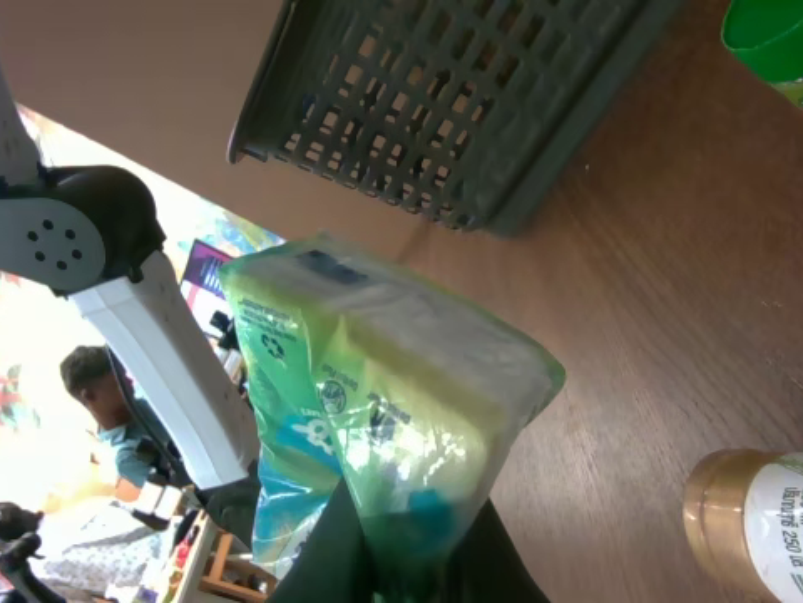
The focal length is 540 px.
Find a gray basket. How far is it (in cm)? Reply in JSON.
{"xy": [427, 99], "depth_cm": 46.8}
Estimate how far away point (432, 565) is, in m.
0.06
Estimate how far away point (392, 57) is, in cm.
44.6
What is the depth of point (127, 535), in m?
2.10
